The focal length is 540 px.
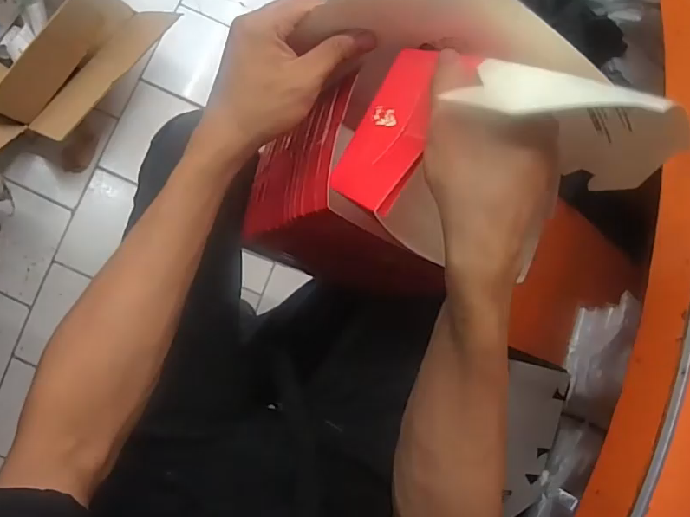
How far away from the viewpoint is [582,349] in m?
1.119

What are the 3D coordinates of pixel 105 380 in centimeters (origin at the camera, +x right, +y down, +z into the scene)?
(-14.2, 7.8, 29.7)

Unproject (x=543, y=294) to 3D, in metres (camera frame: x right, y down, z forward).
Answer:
(0.412, 0.079, 1.047)

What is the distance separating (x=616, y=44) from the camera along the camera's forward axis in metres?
1.334

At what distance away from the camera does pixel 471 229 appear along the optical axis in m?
0.276

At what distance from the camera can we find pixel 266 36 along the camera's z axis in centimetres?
32.1

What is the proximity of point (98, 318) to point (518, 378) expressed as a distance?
921 mm

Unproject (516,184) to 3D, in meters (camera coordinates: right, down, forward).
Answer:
(0.093, -0.037, 0.275)

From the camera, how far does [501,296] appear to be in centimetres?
29.2

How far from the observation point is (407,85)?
34.0 cm

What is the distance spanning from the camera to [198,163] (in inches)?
12.59

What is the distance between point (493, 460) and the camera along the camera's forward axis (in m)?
0.315

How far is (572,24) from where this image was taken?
1.251 metres
